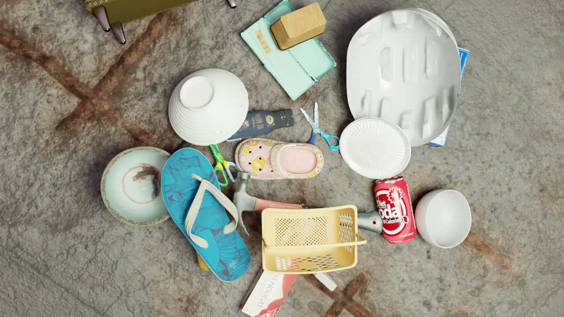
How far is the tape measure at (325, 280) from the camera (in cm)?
90.7
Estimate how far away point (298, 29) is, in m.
0.828
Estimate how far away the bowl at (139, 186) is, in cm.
83.1
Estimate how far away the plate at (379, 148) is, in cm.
88.9
